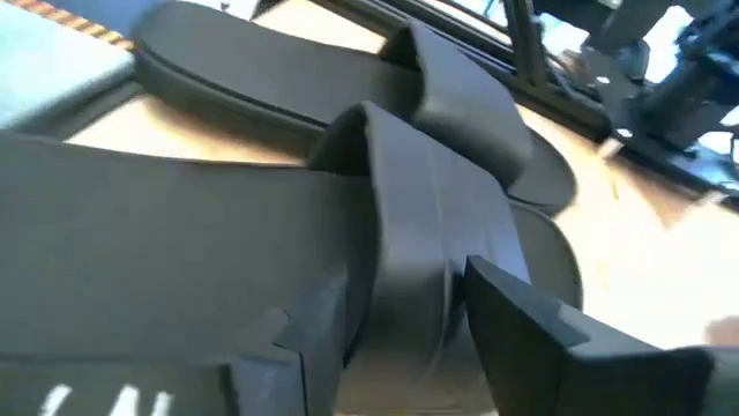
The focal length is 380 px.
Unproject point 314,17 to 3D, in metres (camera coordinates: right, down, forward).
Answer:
(-0.047, -0.153, 0.298)

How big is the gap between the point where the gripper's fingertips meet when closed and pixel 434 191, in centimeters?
2.9

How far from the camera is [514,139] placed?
18.8 cm

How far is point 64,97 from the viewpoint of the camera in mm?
160

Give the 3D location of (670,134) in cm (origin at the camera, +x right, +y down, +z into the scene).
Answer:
(25.6, -6.5, 32.1)

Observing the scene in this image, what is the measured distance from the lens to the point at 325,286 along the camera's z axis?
84mm

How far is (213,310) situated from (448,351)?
0.071 m

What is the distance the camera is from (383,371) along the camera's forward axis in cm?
10.6

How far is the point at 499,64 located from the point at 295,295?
284 mm

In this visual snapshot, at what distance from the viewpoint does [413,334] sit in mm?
103

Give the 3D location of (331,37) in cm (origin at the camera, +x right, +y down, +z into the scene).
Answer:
(-3.3, -13.4, 29.0)

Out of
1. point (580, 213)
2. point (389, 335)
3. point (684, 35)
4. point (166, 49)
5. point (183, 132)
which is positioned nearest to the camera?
point (389, 335)

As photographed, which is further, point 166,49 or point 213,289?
point 166,49

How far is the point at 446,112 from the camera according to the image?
0.551 ft

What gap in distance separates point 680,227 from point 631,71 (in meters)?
0.189

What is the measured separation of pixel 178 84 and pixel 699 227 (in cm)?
38.0

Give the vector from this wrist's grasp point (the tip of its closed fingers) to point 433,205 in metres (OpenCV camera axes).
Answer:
(0.008, -0.020, 0.009)

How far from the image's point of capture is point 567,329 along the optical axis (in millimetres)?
65

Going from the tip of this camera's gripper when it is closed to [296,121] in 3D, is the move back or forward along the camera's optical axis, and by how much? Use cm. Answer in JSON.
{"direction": "forward", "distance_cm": 5.3}

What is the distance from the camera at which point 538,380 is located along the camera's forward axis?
0.220ft

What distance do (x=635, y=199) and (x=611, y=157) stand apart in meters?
0.050

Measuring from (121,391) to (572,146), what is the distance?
0.344 metres

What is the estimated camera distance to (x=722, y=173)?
0.331 meters

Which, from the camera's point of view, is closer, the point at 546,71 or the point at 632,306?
the point at 632,306

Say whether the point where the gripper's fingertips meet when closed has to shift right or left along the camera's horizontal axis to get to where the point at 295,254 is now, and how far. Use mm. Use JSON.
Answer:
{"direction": "left", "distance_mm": 37}

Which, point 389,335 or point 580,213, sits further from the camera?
point 580,213

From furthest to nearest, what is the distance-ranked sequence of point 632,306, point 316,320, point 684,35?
point 684,35 → point 632,306 → point 316,320
